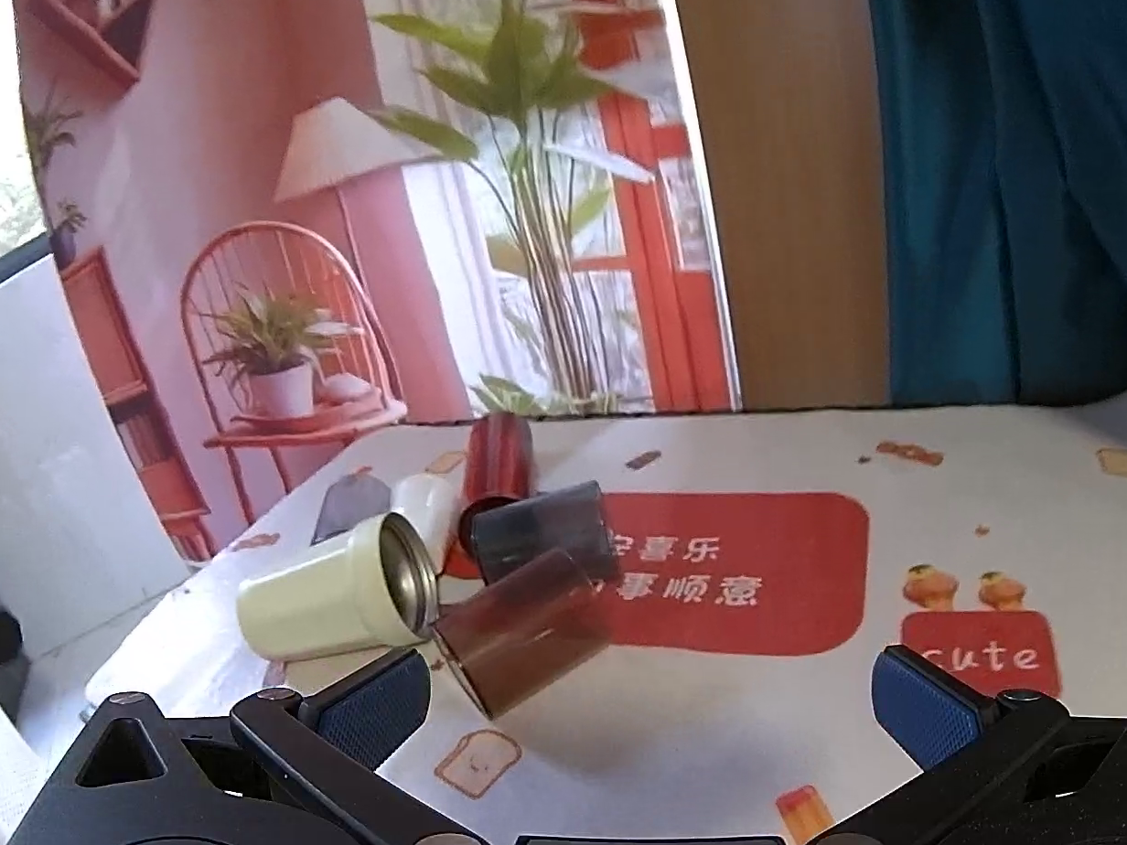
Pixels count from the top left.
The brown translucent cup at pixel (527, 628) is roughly 7.0 cm across.
